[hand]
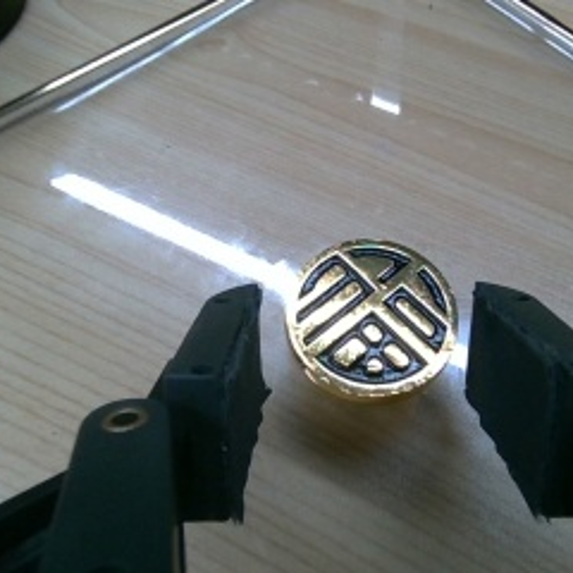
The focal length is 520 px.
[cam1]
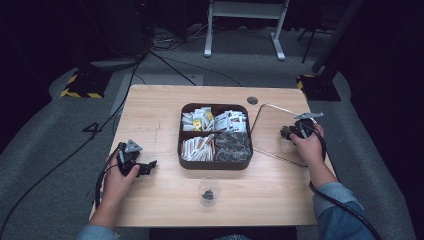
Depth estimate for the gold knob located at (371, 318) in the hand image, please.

9.2 centimetres

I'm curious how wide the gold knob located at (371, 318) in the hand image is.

3.0 centimetres

